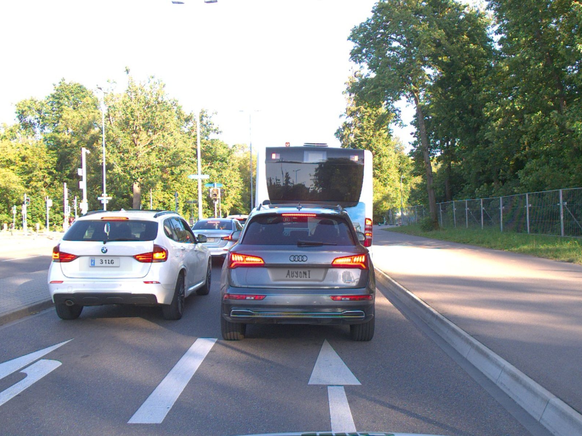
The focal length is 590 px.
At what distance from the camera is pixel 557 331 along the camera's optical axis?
21.8 feet

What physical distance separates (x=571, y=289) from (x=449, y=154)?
38.2 meters

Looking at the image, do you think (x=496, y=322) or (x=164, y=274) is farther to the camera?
(x=164, y=274)

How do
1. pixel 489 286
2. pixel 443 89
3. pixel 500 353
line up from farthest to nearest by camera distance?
pixel 443 89 > pixel 489 286 > pixel 500 353

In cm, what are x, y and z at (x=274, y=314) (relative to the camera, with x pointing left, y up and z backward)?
(18, -102, -651)

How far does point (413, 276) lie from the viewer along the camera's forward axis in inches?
507

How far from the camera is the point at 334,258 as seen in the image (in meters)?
6.50

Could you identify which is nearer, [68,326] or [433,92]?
[68,326]

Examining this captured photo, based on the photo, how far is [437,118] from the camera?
4352 centimetres

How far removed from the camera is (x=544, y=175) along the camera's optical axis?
2473 centimetres

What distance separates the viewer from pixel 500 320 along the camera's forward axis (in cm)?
746

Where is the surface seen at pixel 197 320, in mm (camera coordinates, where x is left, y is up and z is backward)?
(1370, -1440, -8713)

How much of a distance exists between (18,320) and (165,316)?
7.49ft

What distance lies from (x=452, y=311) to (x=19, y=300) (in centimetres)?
692

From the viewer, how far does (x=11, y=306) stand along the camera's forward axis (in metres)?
9.14

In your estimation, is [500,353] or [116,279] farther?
[116,279]

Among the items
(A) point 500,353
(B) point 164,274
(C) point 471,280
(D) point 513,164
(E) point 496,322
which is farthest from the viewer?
(D) point 513,164

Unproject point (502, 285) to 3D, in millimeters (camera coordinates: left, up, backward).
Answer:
(-3907, -1194, -10691)

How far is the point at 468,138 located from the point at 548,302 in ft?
103

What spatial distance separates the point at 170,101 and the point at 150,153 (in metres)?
8.03

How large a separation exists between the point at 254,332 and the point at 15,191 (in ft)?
274

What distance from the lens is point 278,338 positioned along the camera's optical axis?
6714 millimetres

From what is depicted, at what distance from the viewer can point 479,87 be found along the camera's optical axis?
1522 inches
